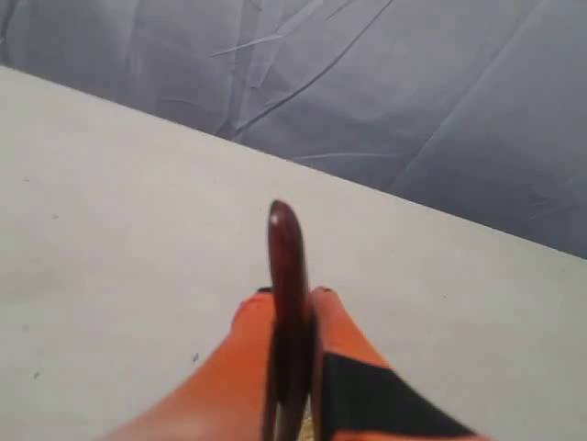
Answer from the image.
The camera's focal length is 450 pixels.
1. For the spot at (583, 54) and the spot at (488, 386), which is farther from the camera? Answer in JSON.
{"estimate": "spot at (583, 54)"}
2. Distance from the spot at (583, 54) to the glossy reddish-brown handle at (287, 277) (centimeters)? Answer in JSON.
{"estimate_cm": 59.4}
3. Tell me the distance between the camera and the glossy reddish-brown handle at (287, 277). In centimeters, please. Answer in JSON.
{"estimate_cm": 9.5}
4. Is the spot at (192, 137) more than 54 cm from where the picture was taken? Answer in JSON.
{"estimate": false}
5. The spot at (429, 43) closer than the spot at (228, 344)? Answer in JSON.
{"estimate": false}
